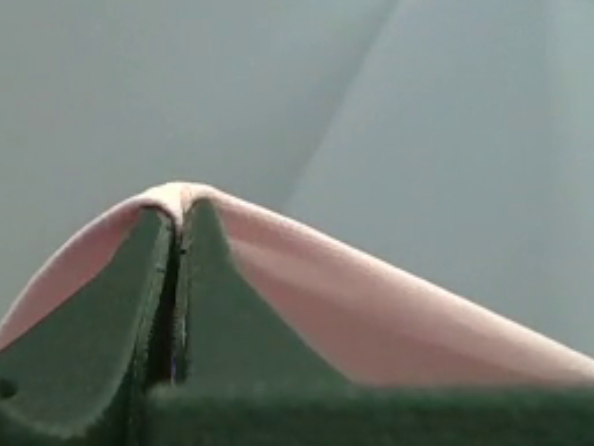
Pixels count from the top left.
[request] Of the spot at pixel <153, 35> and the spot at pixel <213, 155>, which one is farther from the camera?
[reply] spot at pixel <213, 155>
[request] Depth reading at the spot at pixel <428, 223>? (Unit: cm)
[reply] 113.5
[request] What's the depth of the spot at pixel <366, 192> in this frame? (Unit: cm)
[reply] 116.7
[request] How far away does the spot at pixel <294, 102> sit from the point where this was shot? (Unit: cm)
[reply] 111.6
